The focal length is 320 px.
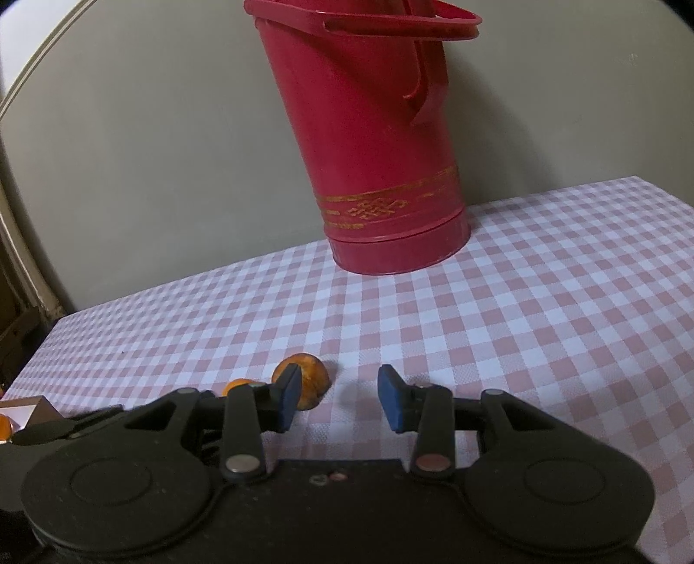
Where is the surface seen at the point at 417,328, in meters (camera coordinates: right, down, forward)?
(0.054, 0.024, 0.222)

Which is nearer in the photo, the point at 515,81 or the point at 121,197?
the point at 515,81

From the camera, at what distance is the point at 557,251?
238 millimetres

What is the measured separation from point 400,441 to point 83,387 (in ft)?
1.192

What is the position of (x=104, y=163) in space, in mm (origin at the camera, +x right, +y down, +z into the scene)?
(-389, -214, 398)

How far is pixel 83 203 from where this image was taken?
0.440 meters

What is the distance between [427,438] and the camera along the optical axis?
2.61 inches

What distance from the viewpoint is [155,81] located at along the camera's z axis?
1.074 feet

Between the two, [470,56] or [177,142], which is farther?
[177,142]

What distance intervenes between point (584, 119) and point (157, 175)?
617 mm

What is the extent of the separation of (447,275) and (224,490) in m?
0.246

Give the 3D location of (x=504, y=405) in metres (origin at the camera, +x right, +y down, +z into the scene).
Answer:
(0.047, 0.032, 0.080)

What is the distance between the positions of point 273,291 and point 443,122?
0.769 ft

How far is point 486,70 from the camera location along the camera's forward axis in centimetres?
29.1

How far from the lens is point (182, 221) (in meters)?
0.445

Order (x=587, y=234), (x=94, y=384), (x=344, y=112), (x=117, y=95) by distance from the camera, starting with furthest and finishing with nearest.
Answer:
(x=117, y=95)
(x=94, y=384)
(x=587, y=234)
(x=344, y=112)

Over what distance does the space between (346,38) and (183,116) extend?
0.289 m

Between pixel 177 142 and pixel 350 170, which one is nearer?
pixel 350 170

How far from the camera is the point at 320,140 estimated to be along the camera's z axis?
0.813ft

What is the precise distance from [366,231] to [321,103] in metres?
0.116

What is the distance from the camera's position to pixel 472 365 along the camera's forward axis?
178mm

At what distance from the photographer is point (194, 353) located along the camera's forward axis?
27.8cm

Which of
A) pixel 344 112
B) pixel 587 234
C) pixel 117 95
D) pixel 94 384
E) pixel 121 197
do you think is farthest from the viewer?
pixel 121 197
